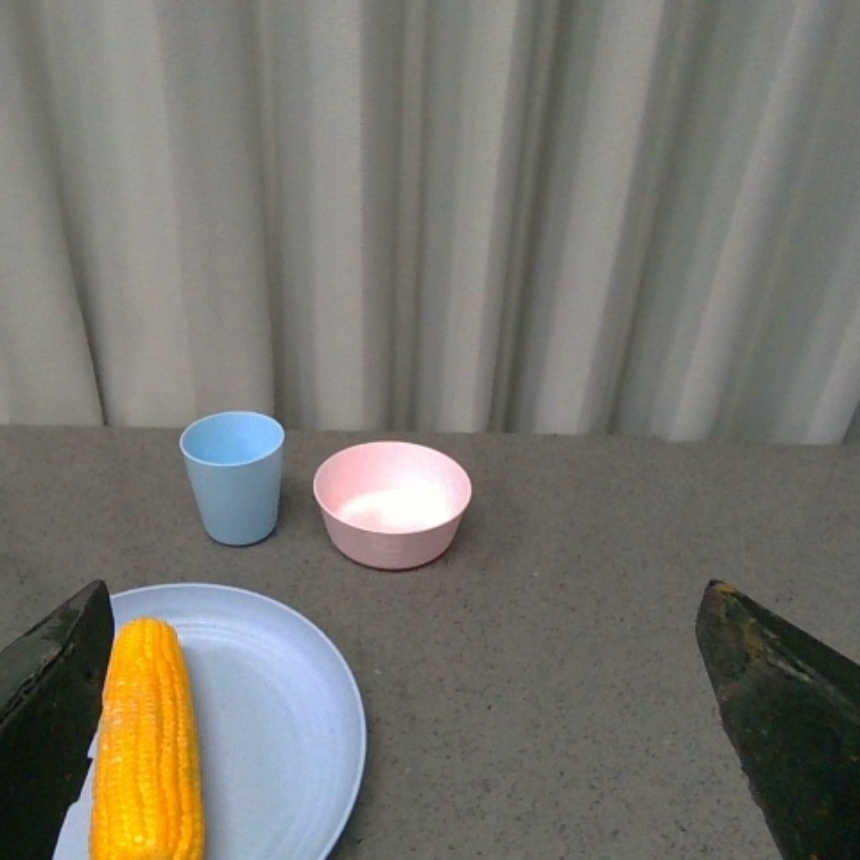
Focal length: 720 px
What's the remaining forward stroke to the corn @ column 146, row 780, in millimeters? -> 125 mm
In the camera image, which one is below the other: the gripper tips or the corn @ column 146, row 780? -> The corn @ column 146, row 780
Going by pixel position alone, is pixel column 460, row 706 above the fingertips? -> No
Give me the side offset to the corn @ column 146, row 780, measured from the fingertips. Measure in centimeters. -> Left: 9.3 cm
